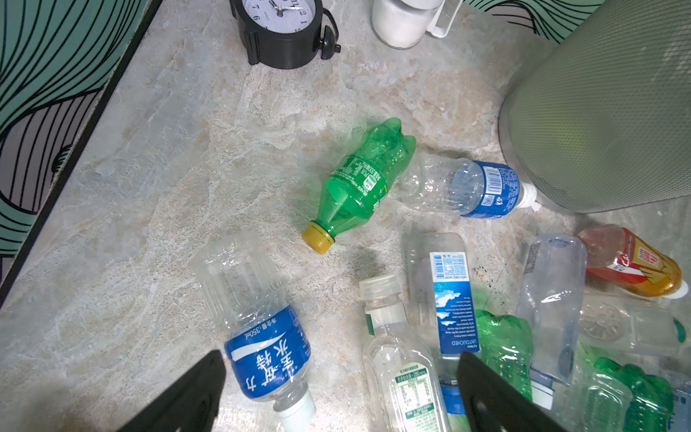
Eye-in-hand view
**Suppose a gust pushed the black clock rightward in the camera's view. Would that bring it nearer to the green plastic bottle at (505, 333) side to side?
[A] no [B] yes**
B

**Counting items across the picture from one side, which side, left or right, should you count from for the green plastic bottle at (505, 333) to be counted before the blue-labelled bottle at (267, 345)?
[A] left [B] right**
B

